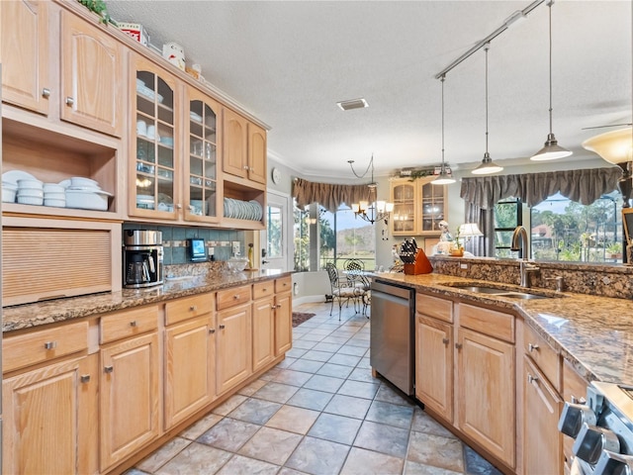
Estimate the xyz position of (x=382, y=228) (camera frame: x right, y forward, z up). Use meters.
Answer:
(1.35, 6.70, 0.19)

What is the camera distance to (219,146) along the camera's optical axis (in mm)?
2809

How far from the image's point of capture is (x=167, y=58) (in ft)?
7.57

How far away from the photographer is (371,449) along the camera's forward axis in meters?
1.92

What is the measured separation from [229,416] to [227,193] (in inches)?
81.7

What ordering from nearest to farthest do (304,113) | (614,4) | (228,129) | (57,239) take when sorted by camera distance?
(57,239)
(614,4)
(228,129)
(304,113)

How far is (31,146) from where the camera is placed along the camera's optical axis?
178 centimetres

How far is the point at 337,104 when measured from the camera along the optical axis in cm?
342

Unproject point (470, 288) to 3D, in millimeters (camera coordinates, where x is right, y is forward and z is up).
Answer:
(1133, 2398, -375)

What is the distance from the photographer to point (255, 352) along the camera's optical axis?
2754mm

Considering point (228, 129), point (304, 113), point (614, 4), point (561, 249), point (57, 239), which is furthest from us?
point (561, 249)

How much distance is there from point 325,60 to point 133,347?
7.85ft

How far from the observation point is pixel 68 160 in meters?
1.96

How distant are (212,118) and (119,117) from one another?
0.91m

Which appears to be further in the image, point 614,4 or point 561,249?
point 561,249

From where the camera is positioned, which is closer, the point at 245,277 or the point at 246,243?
the point at 245,277

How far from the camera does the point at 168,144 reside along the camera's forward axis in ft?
7.68

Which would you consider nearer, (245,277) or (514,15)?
(514,15)

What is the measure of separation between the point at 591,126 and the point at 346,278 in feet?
13.8

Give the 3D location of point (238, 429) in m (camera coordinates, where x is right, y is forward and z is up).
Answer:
(-0.50, 2.11, -1.25)

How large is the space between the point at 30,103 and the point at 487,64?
3028mm

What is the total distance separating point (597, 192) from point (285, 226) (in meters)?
5.10

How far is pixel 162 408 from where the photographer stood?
1863 millimetres
